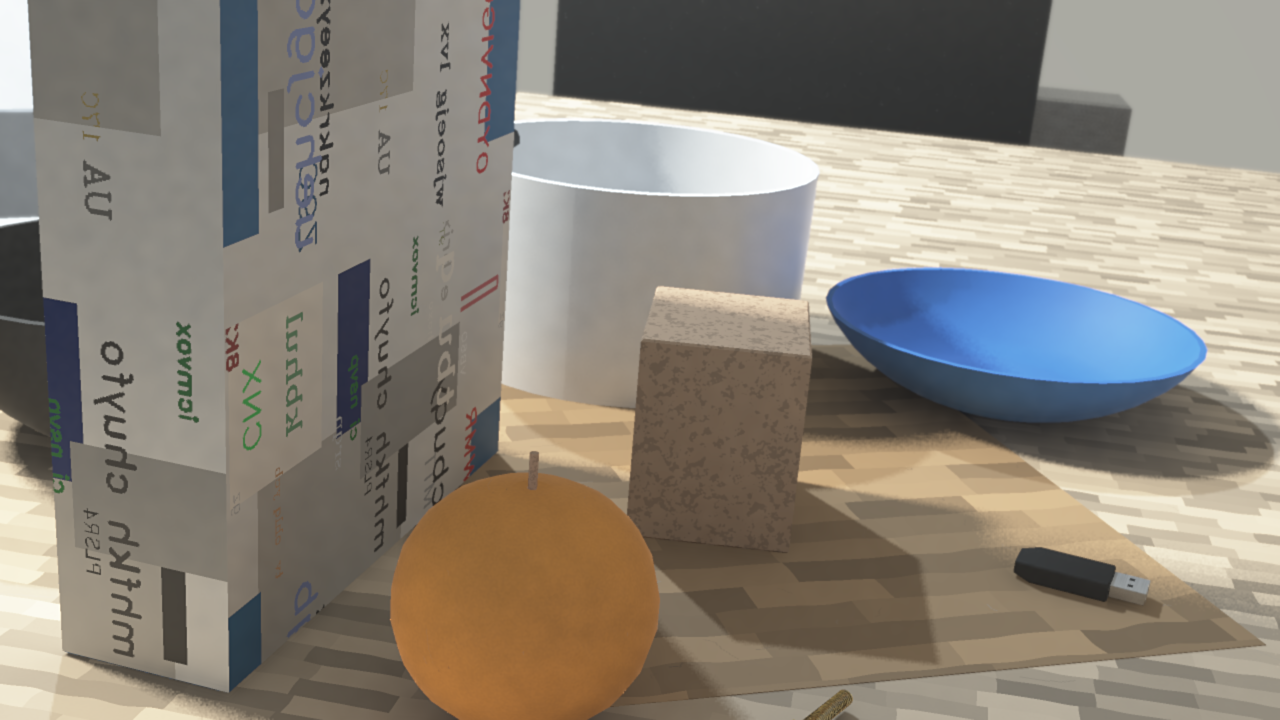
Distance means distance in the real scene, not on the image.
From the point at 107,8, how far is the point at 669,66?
148.2cm

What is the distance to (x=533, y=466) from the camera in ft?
1.291

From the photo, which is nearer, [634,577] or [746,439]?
[634,577]

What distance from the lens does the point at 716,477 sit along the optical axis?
517 millimetres

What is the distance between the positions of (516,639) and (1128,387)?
34.8cm

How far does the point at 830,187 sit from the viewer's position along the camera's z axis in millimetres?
1123

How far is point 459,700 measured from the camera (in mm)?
382

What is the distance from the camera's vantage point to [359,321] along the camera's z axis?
452mm

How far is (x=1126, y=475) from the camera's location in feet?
2.033

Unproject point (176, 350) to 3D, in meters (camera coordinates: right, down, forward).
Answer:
(-0.119, -0.002, 0.385)

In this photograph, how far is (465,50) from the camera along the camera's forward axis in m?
0.494

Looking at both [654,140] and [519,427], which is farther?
[654,140]

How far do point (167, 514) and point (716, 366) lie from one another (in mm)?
188

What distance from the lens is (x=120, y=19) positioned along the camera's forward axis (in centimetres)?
36.2

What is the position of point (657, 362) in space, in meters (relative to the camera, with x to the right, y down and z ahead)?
(0.006, 0.001, 0.506)

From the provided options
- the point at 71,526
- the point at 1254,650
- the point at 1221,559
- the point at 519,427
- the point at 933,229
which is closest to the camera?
the point at 71,526

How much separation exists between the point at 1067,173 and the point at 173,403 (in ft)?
3.277

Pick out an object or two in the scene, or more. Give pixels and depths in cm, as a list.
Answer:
- bowl (1013,342): 75.5 cm
- plug (1079,575): 50.9 cm
